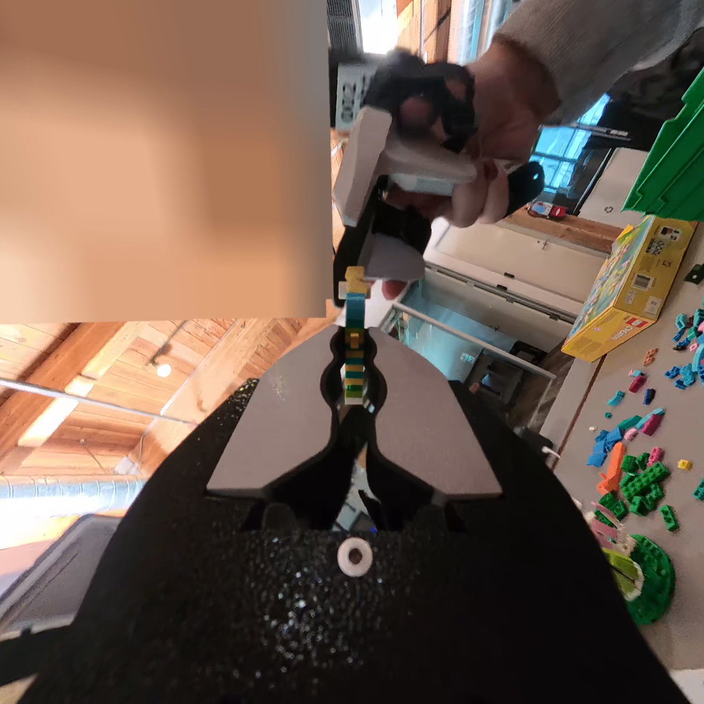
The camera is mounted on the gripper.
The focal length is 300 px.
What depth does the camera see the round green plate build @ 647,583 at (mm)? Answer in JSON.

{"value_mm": 234}

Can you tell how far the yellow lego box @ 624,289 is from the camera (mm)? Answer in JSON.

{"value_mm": 488}

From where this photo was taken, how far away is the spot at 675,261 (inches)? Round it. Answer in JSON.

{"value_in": 19}

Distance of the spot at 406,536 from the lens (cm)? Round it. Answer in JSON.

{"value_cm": 5}

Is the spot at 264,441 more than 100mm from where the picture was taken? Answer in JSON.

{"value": false}

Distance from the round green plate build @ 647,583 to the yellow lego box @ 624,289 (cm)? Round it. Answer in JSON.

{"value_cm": 44}

